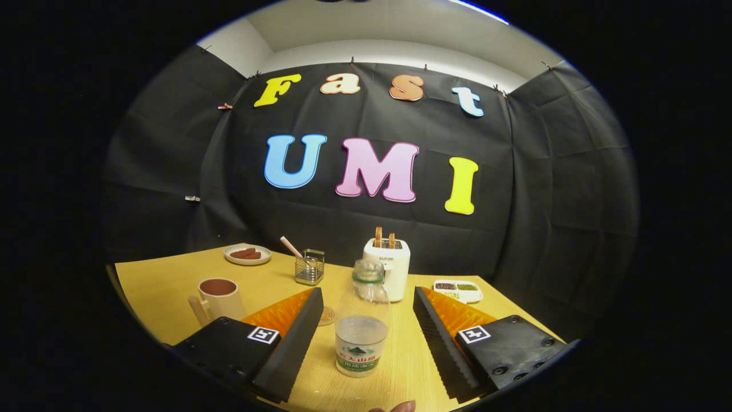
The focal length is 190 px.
**Question:** Looking at this photo, would you say point column 237, row 124 is nearer to the camera than the divided dish at column 458, row 290? Yes or no?
**Answer:** no

**Question:** What's the camera depth reading for the round coaster at column 327, row 315? (in cm) Answer in a sentence.
**Answer:** Its depth is about 32.5 cm.

**Question:** depth check: point column 500, row 224 beyond the white toaster at column 389, row 260? Yes or no?
**Answer:** yes

**Question:** Which one is more in the foreground, point column 247, row 196 or the plate at column 247, row 254? Tell me briefly.
**Answer:** Closer: the plate at column 247, row 254

**Question:** Range to point column 500, row 171? (in cm) Answer in a sentence.
**Answer:** Its depth is about 82.9 cm.

**Question:** How far is point column 452, row 185 from where the picture was taken? (in cm) Tell me briefly.
**Answer:** Approximately 82.1 cm.

